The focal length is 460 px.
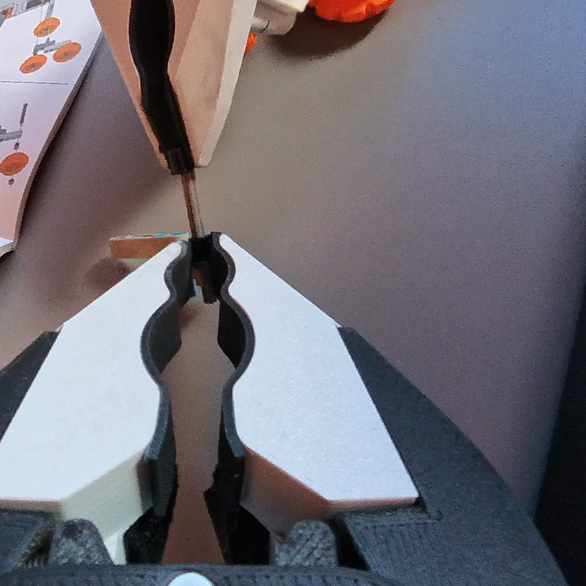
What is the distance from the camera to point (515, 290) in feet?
0.504

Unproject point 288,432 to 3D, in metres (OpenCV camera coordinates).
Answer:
(-0.002, 0.023, 0.076)

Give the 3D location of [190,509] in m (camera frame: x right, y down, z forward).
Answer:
(-0.036, 0.073, 0.151)

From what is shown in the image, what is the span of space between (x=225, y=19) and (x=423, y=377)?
11.8 centimetres

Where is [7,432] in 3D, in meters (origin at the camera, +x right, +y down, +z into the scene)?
(-0.047, 0.023, 0.067)

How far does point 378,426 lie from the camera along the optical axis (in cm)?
7.9

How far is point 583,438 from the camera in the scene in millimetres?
131

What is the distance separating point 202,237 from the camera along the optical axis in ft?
0.462

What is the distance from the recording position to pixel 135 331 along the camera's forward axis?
0.090m

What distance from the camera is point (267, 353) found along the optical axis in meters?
0.090

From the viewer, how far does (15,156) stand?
19.8 cm

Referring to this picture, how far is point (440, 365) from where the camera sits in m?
0.151

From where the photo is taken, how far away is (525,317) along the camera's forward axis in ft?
0.497
